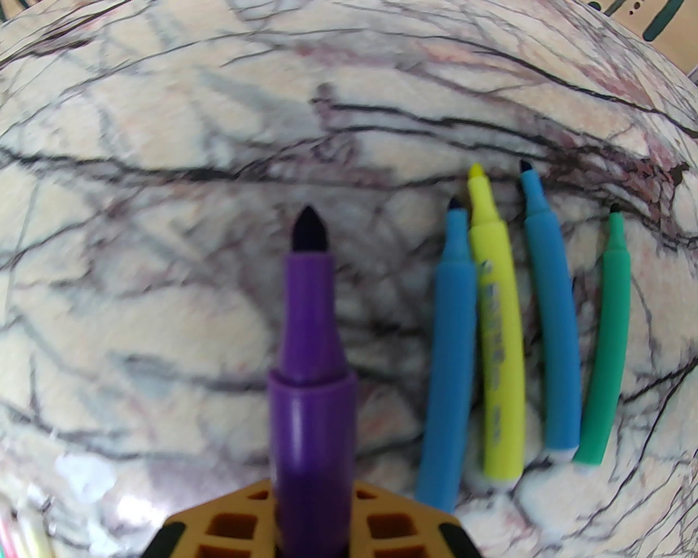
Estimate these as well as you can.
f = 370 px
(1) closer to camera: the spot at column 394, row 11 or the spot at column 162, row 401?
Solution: The spot at column 162, row 401
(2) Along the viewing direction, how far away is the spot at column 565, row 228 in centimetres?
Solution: 12.9 cm
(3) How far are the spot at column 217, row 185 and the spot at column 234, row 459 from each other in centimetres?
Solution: 10.4 cm
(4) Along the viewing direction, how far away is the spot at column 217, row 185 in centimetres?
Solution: 13.7 cm
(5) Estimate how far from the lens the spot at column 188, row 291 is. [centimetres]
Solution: 13.0 cm
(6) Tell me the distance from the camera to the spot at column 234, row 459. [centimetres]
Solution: 11.9 cm
